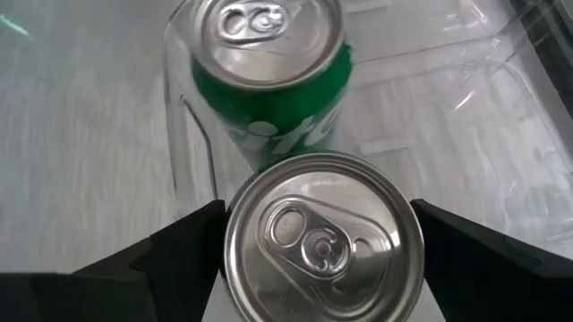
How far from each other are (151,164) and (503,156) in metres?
0.27

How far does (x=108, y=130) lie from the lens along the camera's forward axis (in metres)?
0.24

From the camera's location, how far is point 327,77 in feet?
0.33

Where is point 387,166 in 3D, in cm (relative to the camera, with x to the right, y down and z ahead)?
(7.3, 0.4, 22.1)

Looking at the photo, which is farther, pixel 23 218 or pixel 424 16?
pixel 424 16

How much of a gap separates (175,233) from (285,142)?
58mm

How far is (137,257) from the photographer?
6.5 centimetres

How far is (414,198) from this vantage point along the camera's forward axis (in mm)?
214

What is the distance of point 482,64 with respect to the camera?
9.51 inches

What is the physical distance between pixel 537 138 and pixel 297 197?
23.5cm

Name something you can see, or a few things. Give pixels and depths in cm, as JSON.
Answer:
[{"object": "green soda can", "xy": [324, 240], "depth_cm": 8.1}]

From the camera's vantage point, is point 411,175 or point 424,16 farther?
point 424,16

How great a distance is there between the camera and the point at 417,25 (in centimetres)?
25.4

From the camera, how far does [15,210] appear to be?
0.22 meters

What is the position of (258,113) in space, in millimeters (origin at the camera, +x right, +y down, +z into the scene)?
(-11, -17, 103)

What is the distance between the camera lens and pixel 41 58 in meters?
0.25

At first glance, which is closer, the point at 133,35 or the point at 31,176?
the point at 31,176

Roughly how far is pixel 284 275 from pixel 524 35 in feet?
0.97
